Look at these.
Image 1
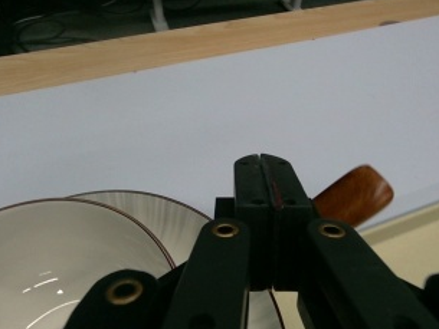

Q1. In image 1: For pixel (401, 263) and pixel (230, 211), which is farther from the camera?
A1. pixel (401, 263)

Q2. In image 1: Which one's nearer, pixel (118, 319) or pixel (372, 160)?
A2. pixel (118, 319)

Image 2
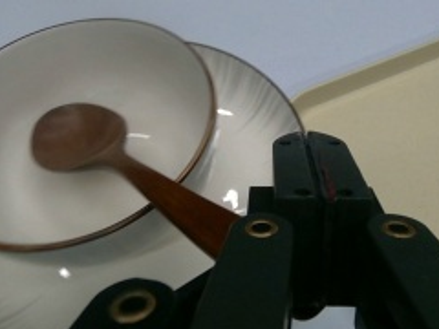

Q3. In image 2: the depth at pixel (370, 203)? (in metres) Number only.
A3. 0.076

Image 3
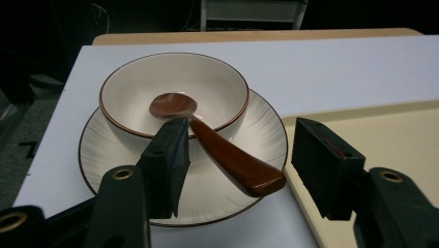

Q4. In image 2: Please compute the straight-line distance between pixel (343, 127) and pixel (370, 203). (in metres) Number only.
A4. 0.206

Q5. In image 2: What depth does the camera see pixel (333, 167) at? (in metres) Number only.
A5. 0.089

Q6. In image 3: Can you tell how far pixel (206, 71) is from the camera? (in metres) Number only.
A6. 0.270

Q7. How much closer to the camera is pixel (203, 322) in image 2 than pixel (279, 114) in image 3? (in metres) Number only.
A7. 0.248

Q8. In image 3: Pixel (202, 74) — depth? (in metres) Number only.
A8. 0.272

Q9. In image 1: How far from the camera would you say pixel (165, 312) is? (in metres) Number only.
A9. 0.063

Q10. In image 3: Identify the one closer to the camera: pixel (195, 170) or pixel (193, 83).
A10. pixel (195, 170)

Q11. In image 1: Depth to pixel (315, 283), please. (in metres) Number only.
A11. 0.070

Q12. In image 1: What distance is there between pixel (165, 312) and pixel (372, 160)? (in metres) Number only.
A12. 0.240

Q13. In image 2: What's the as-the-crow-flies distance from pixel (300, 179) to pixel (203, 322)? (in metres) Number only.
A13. 0.041

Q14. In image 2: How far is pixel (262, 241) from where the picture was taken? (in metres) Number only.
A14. 0.069

